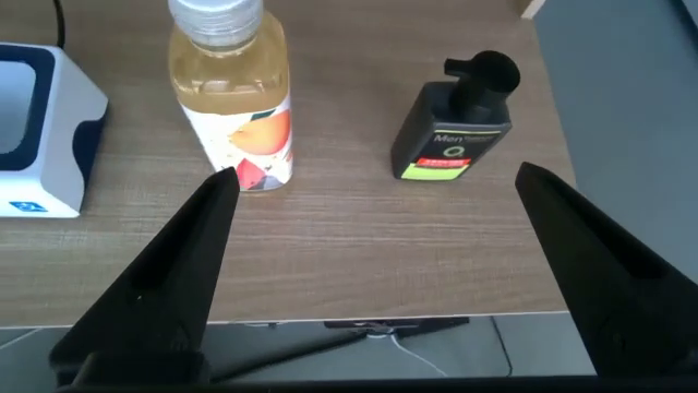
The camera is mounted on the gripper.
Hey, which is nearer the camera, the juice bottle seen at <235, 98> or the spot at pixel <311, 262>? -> Out of the juice bottle seen at <235, 98> and the spot at pixel <311, 262>, closest to the camera is the juice bottle seen at <235, 98>.
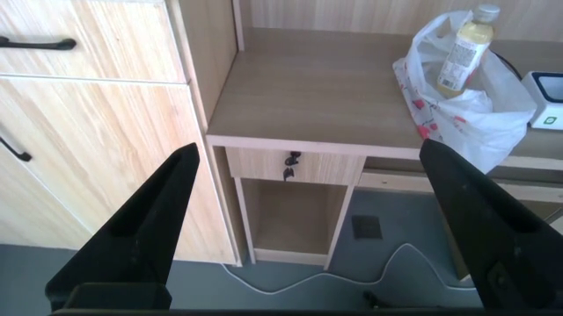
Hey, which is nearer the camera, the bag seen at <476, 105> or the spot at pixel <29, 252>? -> Out of the bag seen at <476, 105> and the spot at pixel <29, 252>, closest to the camera is the bag seen at <476, 105>.
